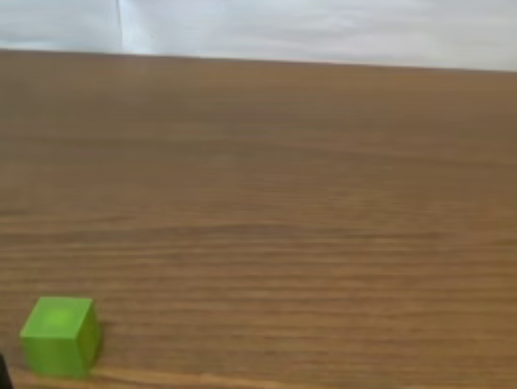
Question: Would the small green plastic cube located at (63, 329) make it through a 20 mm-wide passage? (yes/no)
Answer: no

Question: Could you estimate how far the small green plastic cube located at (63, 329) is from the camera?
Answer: Around 0.30 m.

